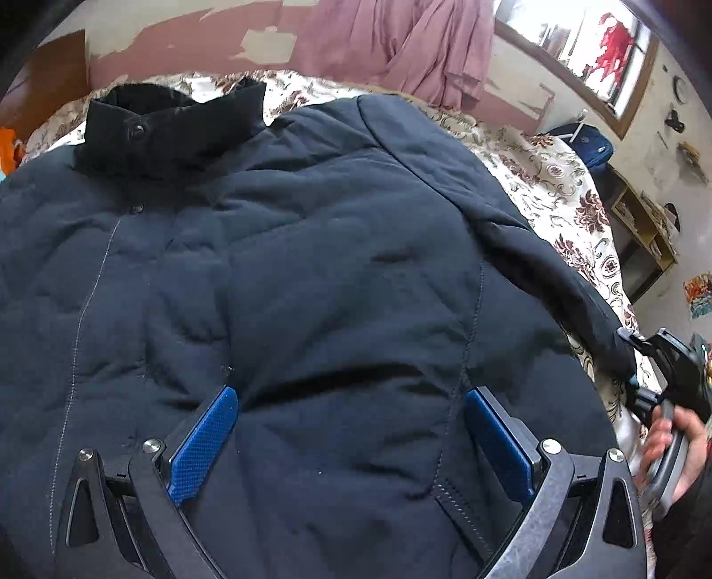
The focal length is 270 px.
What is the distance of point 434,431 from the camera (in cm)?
10.0

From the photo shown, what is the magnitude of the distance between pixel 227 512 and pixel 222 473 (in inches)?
0.64

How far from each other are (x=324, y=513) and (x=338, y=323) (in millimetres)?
78

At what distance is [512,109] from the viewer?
745mm

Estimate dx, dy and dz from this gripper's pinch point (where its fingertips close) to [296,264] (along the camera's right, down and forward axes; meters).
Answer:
(-0.026, -0.058, 0.003)

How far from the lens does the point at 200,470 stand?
72mm

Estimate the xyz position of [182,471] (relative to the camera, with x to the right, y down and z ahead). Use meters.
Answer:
(-0.050, 0.048, 0.060)

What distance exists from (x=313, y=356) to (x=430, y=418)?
0.05 metres

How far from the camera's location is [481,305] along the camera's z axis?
128 millimetres

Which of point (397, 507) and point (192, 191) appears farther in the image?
point (192, 191)

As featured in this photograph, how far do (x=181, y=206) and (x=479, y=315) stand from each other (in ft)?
0.74

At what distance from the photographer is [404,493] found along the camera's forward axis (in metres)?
0.09

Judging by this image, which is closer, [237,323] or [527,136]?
[237,323]

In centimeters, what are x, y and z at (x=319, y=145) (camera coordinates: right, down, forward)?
(-2.4, -12.9, 18.6)

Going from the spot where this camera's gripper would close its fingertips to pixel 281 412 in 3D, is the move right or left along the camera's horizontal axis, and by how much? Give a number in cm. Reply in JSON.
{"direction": "left", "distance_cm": 2.8}

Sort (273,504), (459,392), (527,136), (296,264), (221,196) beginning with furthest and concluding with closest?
(527,136) > (221,196) > (296,264) > (459,392) > (273,504)

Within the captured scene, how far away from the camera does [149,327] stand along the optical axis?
0.12 m

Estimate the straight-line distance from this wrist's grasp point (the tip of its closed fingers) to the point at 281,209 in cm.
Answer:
11.0

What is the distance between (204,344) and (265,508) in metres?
0.08

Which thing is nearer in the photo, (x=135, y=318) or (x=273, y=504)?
(x=273, y=504)

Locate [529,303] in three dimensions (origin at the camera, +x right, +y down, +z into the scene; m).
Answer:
(0.102, -0.004, 0.133)

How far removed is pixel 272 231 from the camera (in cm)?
15.0

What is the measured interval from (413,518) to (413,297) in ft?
0.31

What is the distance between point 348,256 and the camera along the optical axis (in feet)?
0.43

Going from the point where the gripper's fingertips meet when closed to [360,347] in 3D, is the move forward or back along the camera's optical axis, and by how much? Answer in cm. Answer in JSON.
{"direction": "back", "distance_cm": 1.9}

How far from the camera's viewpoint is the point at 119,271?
135 mm

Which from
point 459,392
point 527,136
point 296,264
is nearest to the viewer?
point 459,392
